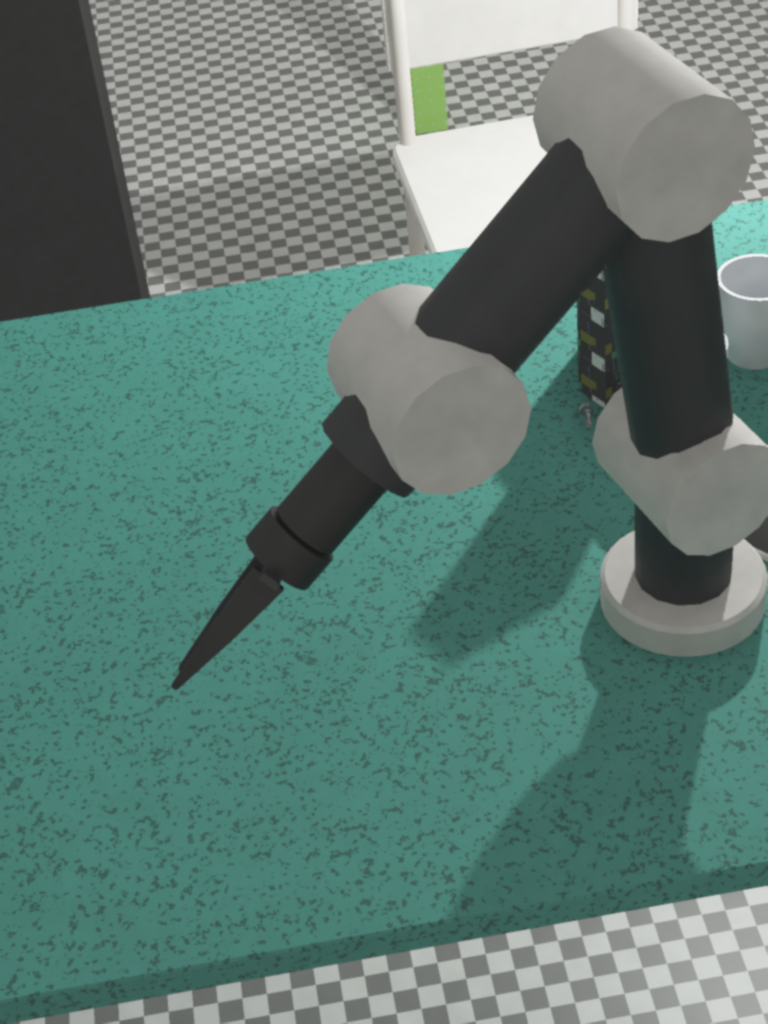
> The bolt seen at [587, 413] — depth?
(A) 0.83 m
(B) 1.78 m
(B) 1.78 m
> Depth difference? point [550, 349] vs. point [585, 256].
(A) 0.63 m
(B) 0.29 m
(A) 0.63 m
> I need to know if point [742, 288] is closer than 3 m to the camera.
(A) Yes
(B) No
(A) Yes
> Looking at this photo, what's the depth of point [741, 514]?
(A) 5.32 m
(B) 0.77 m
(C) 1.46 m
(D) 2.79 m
(C) 1.46 m
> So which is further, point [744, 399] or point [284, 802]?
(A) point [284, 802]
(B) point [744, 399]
(B) point [744, 399]
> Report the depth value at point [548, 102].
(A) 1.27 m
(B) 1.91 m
(A) 1.27 m
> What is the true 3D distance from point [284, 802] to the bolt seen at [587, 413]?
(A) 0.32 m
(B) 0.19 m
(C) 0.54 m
(C) 0.54 m
